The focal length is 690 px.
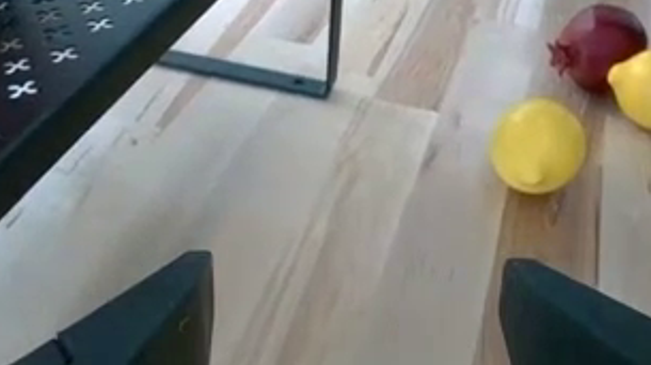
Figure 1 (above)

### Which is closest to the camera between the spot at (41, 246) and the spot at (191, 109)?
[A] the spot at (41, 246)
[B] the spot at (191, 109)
A

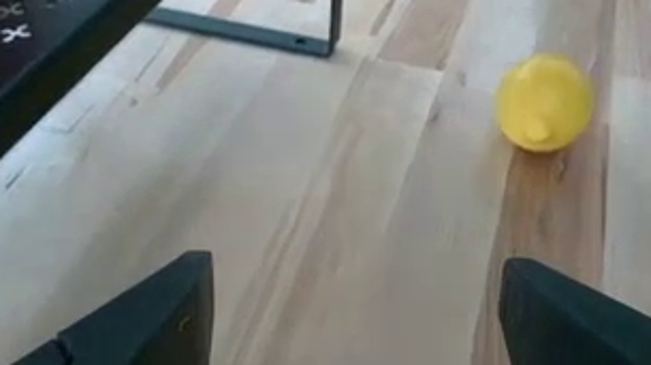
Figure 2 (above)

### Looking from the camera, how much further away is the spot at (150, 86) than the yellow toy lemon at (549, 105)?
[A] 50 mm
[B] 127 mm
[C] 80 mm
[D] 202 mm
A

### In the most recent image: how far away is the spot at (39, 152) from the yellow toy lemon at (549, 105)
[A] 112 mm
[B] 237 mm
B

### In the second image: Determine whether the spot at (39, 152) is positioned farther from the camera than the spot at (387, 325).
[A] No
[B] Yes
B

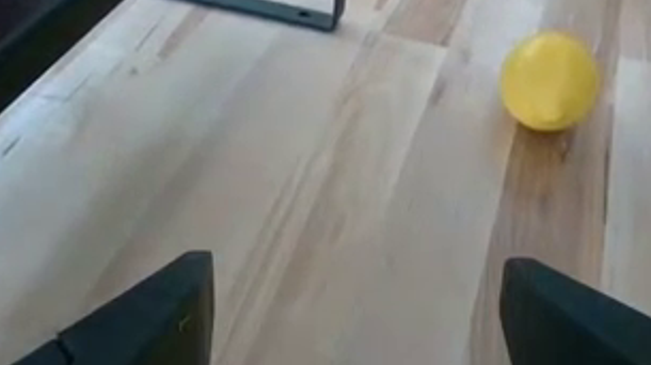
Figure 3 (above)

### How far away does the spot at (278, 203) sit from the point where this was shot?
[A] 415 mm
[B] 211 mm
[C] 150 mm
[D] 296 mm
D

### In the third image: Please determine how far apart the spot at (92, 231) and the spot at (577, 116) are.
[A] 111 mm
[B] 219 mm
B

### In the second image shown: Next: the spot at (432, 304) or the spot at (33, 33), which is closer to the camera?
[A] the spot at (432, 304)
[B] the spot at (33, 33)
B

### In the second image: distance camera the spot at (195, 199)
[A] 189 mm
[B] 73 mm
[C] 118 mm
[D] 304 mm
D

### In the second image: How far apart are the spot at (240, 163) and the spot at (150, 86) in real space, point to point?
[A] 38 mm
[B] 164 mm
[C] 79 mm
C

